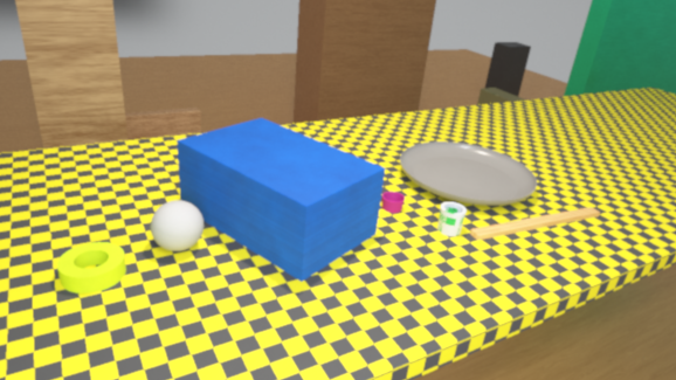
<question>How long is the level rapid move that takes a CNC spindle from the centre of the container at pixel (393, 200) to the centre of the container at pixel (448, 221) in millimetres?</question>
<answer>87mm</answer>
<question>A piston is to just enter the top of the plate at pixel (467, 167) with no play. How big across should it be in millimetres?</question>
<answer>216mm</answer>
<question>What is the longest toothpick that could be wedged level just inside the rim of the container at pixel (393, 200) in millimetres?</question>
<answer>29mm</answer>
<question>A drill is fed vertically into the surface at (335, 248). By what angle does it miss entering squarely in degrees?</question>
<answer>90°</answer>
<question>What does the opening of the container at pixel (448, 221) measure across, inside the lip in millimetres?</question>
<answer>26mm</answer>
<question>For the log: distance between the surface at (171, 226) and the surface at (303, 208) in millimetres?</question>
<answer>150mm</answer>
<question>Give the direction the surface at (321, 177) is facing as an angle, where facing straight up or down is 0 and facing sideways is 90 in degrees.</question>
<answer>0°</answer>
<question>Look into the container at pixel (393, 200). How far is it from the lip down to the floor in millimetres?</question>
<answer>14mm</answer>
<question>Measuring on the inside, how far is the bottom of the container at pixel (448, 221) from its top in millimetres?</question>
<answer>31mm</answer>
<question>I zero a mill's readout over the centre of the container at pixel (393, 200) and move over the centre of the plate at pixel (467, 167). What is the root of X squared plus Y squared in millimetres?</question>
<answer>168mm</answer>
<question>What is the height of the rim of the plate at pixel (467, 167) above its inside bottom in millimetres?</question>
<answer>19mm</answer>
